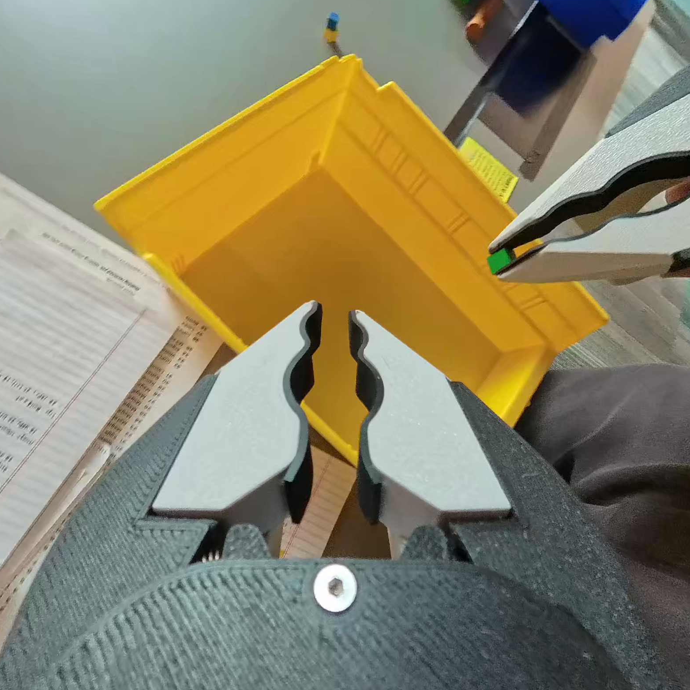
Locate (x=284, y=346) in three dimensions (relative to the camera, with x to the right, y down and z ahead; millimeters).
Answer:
(-18, 0, 107)

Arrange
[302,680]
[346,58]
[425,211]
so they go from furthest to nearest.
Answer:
1. [425,211]
2. [346,58]
3. [302,680]

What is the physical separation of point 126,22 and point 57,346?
0.294m

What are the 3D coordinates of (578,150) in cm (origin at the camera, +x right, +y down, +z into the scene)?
(31.0, -25.9, 47.8)

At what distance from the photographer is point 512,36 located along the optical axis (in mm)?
485

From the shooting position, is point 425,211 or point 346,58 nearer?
point 346,58

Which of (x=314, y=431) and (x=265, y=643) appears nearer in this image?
(x=265, y=643)

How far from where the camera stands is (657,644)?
0.570 ft

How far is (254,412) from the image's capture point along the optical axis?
0.085 meters

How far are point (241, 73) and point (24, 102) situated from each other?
0.581ft

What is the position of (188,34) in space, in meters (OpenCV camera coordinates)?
(-0.145, -0.288, 0.329)

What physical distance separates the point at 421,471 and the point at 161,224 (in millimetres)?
224

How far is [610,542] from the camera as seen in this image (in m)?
0.226

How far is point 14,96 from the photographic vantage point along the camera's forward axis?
0.883ft

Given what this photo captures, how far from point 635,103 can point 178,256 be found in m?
2.679

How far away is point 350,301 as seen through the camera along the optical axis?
0.322 m

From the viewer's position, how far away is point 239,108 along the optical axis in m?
0.330

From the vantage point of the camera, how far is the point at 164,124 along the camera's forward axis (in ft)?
0.992

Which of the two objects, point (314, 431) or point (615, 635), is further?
point (314, 431)

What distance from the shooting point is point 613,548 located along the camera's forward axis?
0.730 ft

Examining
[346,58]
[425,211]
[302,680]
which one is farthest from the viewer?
[425,211]

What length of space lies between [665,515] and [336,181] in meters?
0.352

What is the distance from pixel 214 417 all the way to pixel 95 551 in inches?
1.26
